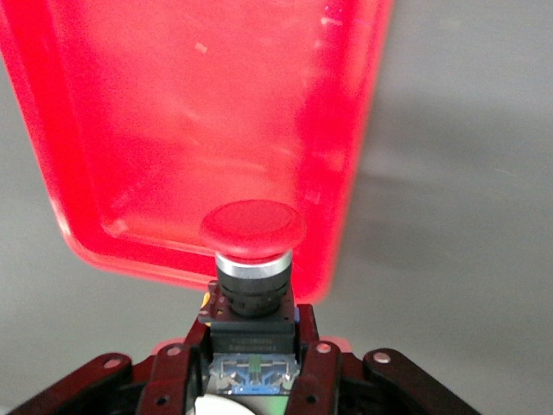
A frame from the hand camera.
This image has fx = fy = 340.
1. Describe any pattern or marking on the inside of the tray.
Plain, with a few pale specks and glare
2. What's the distance to point [143, 399] from the camera position?
Roughly 3.4 in
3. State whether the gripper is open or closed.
Closed around an object
4. Is the red-capped button at [251, 230] nearer the camera than the red tray at [215, 105] is? (yes/no)
Yes
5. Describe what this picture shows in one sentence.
A black gripper holds a red mushroom-style push button with a silver collar above a red tray on a grey surface.
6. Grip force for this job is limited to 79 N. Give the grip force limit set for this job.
79 N
